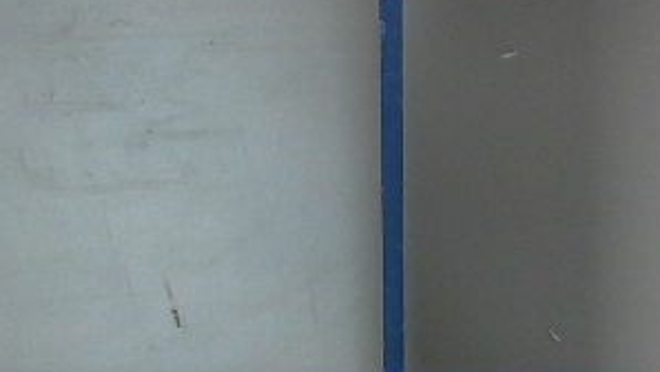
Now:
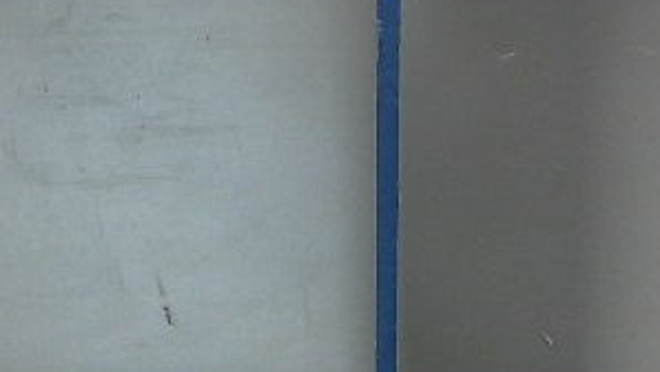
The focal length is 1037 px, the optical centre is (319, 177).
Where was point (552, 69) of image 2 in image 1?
[554, 68]
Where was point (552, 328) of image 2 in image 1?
[559, 326]
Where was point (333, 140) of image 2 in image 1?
[337, 142]
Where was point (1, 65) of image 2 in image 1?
[7, 72]
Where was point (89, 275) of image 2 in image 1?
[98, 280]
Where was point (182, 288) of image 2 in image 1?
[190, 291]
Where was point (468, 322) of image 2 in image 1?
[475, 320]
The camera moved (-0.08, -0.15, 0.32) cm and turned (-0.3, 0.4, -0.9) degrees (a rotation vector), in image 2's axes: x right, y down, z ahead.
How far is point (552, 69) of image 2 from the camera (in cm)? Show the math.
In image 1: (554, 68)
Lens distortion: small
Without the rotation = (554, 68) rotated by (0.3, -0.4, 0.9) degrees = (548, 66)
Parallax in x = 548 - 552 = -4 px, too small to triangulate
Depth by eye ≈ 44.9 cm
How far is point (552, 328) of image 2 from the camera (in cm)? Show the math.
In image 1: (559, 326)
Lens distortion: small
Without the rotation = (559, 326) rotated by (0.3, -0.4, 0.9) degrees = (549, 324)
Parallax in y = 324 - 328 = -4 px, too small to triangulate
Depth by eye ≈ 48.1 cm
